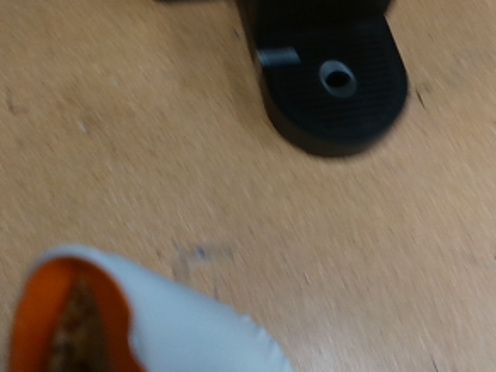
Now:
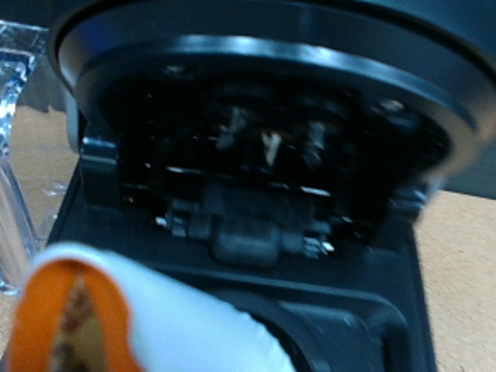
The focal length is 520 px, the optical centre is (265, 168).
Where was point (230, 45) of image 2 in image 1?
out of view
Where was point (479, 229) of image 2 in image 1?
out of view
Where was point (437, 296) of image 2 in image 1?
out of view
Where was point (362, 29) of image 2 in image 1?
out of view
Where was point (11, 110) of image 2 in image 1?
out of view
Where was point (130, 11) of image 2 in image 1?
out of view
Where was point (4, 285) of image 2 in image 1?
out of view
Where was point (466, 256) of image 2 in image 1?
out of view
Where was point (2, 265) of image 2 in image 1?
out of view
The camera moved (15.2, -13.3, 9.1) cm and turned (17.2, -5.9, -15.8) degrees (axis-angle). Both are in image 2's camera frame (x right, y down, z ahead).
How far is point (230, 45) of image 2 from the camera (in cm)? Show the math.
Match in image 1: out of view, so can't triangulate
Estimated depth ≈ 8.5 cm
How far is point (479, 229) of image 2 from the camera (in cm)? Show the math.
Match in image 1: out of view, so can't triangulate
Estimated depth ≈ 54.0 cm
